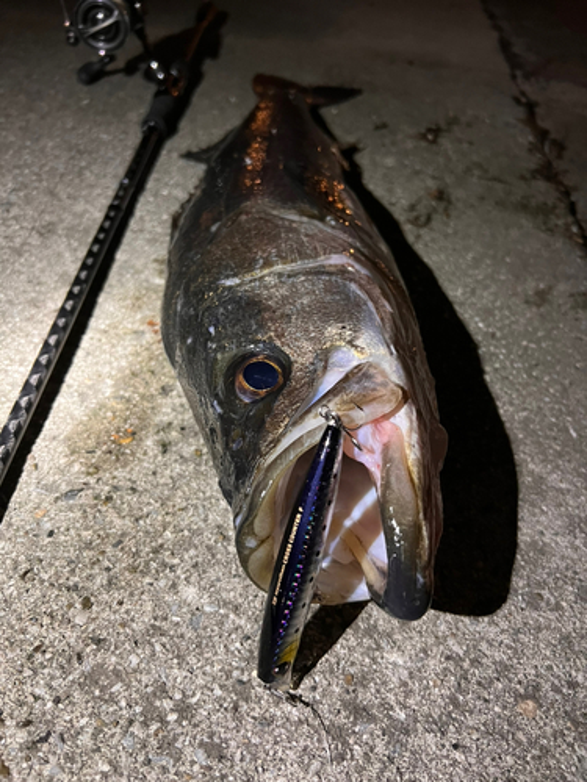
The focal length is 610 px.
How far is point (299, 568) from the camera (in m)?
0.244
